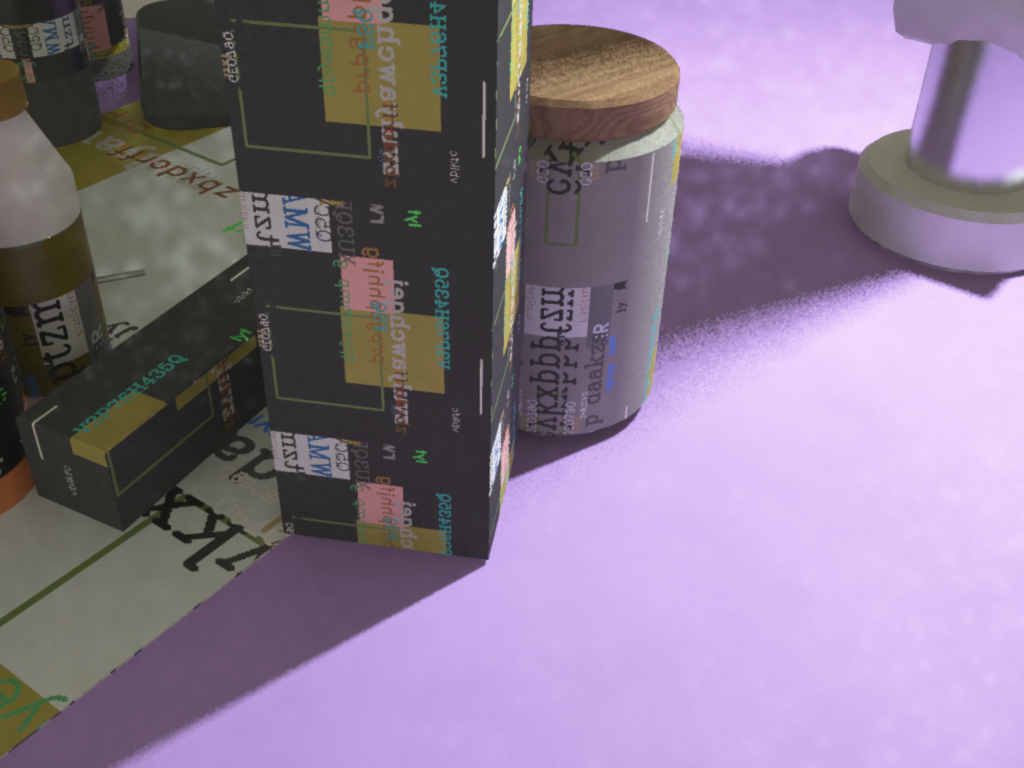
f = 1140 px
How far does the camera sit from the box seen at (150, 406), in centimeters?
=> 41.4
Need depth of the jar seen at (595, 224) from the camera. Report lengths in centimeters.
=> 40.4
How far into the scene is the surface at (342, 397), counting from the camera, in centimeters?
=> 37.5
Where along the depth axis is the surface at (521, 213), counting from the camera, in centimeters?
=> 38.9
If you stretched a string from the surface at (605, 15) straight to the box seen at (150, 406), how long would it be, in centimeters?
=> 58.9
